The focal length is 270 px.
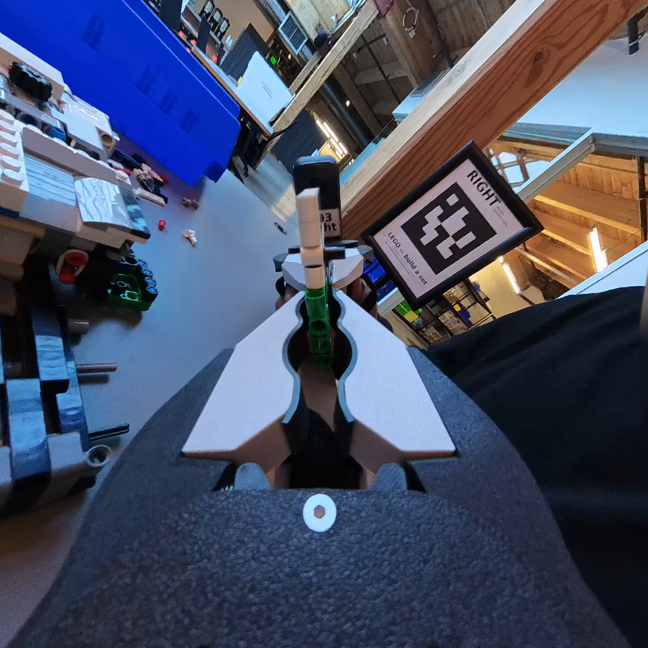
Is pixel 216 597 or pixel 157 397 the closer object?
pixel 216 597

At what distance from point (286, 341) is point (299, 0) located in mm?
7542

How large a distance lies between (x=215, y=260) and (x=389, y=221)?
52.3 centimetres

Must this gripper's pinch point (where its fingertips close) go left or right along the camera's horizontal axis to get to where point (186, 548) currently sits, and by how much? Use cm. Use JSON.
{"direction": "left", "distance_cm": 2.3}

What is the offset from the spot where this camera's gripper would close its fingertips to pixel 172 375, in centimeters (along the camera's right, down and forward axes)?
(-9.0, 4.5, 0.9)

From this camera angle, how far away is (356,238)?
2.751 feet

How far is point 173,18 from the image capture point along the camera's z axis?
7.357ft

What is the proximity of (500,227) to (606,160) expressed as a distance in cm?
432.6

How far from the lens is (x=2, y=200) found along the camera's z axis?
3.62 inches

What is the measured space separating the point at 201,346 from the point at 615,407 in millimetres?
334

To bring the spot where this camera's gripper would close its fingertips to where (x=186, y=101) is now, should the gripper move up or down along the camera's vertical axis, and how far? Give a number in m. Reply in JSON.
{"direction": "up", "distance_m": 0.230}

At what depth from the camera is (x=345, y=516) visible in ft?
0.162

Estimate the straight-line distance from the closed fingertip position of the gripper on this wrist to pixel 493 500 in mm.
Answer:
115

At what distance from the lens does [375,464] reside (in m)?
0.070

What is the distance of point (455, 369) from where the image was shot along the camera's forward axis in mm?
393

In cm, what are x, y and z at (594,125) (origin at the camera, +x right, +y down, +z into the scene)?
(189.5, -139.3, 190.7)

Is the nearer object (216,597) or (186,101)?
(216,597)

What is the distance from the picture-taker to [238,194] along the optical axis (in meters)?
0.500

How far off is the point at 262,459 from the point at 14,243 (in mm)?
135

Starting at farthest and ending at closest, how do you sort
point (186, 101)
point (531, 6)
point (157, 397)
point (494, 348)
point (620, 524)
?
point (531, 6)
point (494, 348)
point (186, 101)
point (620, 524)
point (157, 397)

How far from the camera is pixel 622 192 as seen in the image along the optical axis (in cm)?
346.2

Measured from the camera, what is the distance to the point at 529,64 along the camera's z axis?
64.5 centimetres

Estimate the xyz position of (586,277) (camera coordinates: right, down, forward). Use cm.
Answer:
(471.0, -83.4, 488.6)

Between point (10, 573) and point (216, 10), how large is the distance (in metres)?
7.272

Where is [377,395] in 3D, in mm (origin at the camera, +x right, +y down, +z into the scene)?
(15, 21, 78)

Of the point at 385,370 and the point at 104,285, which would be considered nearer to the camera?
the point at 385,370

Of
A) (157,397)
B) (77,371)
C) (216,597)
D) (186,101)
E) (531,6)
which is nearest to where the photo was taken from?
(216,597)
